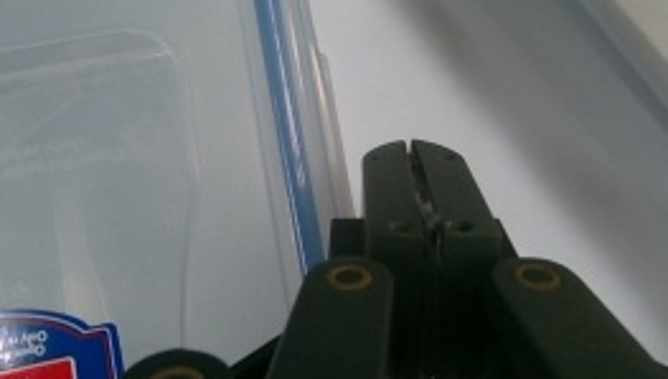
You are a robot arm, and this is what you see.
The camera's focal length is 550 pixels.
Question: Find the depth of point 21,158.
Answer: About 15.9 cm.

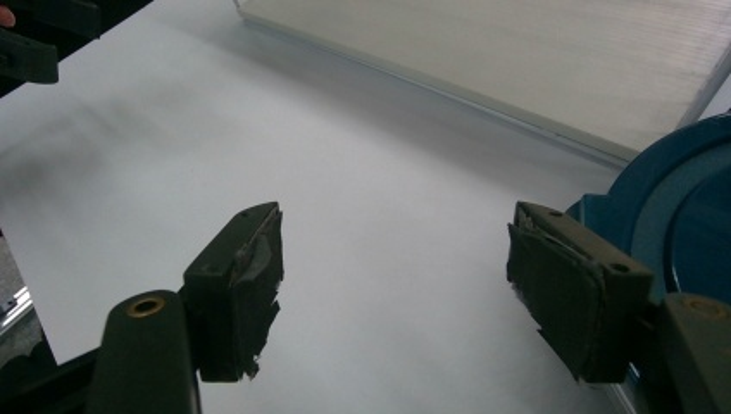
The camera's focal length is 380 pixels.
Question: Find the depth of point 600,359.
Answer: About 7.1 cm.

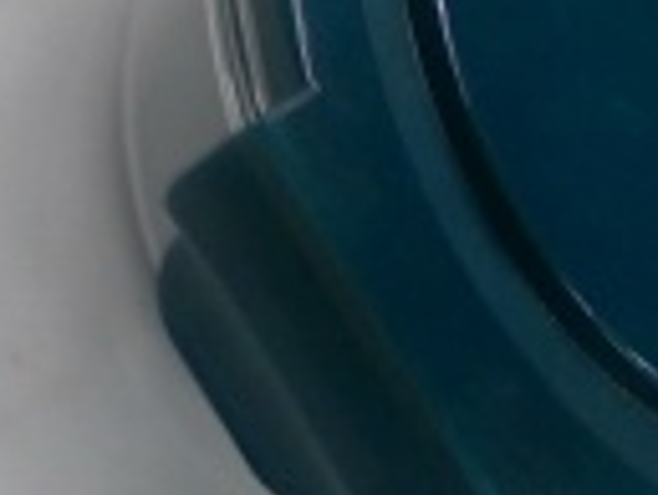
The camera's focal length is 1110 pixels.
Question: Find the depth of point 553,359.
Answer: About 12.9 cm.

